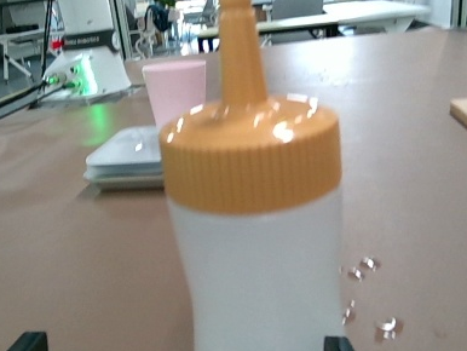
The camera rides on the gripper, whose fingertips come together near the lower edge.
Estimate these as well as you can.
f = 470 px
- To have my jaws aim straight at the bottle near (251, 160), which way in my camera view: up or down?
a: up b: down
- a
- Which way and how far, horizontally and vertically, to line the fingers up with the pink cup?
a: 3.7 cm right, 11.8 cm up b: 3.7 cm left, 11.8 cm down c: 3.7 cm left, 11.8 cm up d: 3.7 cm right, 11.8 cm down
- c
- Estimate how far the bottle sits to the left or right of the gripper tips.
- 1.7 cm right
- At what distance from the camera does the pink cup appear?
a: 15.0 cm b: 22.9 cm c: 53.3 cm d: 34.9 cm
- c
